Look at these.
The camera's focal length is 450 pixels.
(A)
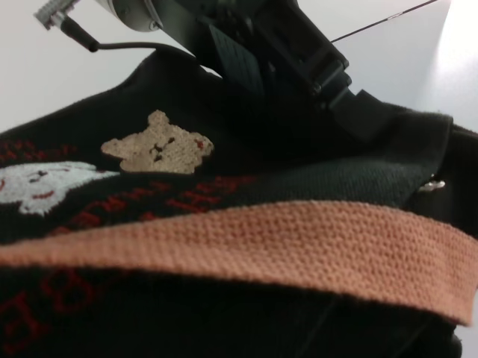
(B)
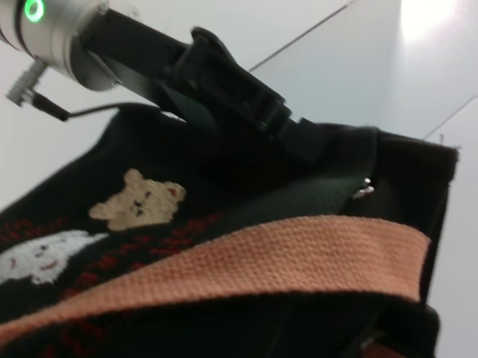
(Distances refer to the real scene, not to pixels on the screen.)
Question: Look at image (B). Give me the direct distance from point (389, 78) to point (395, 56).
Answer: Measured in 3D, the distance from point (389, 78) to point (395, 56) is 4.7 centimeters.

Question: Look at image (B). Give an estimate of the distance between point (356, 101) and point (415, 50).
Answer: Measured point to point, point (356, 101) and point (415, 50) are 13.9 centimeters apart.

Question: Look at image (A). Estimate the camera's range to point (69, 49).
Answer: In camera coordinates, point (69, 49) has a depth of 68.5 centimeters.

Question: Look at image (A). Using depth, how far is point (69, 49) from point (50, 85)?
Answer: Taking depth into account, point (69, 49) and point (50, 85) are 6.2 centimeters apart.

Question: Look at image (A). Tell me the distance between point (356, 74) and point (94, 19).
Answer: The 3D distance between point (356, 74) and point (94, 19) comes to 42.4 centimeters.

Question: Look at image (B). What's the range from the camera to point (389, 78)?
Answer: The estimated depth of point (389, 78) from the camera is 75.6 centimeters.

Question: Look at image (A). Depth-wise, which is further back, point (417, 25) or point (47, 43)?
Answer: For point (417, 25) versus point (47, 43), the deeper object is point (417, 25).

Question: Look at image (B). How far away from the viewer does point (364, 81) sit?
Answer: Measured from the camera, point (364, 81) is 76.3 centimeters away.

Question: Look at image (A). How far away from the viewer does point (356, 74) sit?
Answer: The camera is separated from point (356, 74) by 76.4 centimeters.

